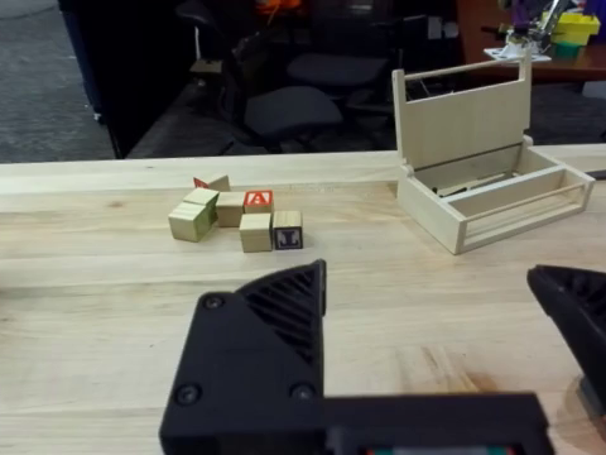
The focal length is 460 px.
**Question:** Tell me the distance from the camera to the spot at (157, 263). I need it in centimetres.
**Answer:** About 48.3 centimetres

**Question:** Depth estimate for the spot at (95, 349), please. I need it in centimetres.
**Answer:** About 39.3 centimetres

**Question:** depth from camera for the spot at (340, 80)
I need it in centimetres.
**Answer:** About 224.6 centimetres

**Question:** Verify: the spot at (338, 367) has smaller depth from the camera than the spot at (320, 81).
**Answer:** Yep

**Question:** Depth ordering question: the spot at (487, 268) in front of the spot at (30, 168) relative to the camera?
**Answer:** Yep

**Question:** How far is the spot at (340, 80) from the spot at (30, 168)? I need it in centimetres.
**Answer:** About 178.3 centimetres

